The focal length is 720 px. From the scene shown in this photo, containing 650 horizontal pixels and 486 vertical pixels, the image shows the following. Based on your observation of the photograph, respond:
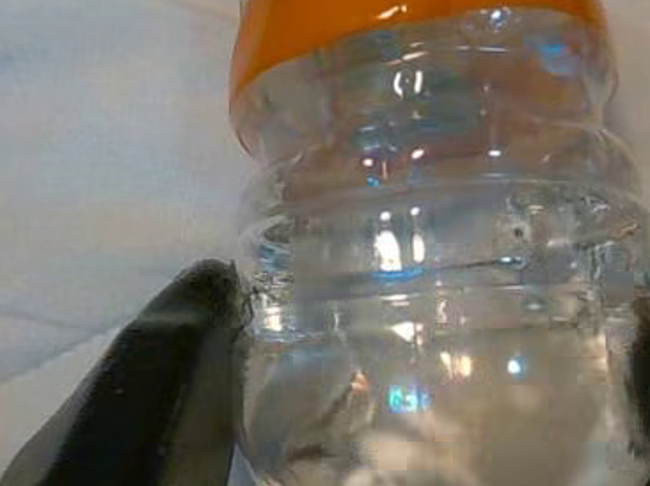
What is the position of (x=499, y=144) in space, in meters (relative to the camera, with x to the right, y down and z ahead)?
(0.022, -0.012, 0.088)

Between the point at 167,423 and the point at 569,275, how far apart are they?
1.94 inches

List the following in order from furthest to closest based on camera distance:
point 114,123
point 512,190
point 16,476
point 114,123 → point 512,190 → point 16,476

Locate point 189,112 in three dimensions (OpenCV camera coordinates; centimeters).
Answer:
(-2.3, -2.3, 12.8)

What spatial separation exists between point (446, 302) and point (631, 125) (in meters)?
0.048

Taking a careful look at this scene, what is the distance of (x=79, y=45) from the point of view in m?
0.139

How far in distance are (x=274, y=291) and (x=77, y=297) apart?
46mm

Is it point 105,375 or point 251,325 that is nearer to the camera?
point 105,375

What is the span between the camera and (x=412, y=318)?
86 mm

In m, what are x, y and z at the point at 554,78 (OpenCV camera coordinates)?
(0.029, -0.021, 0.089)

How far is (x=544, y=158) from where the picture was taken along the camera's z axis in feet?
0.289

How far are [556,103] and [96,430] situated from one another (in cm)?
6.5

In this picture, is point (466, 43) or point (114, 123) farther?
point (114, 123)

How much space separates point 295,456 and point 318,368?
0.011 metres

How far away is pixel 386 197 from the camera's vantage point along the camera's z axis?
0.088 metres

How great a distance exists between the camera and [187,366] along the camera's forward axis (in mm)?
78

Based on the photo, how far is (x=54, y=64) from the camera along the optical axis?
13.9cm

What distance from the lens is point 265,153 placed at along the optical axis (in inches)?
3.93

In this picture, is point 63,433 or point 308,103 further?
point 308,103

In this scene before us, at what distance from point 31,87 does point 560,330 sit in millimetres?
107

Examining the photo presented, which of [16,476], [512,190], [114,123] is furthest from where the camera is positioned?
[114,123]

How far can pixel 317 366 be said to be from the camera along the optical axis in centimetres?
8.9

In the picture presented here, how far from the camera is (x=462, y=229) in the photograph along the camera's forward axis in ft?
0.283
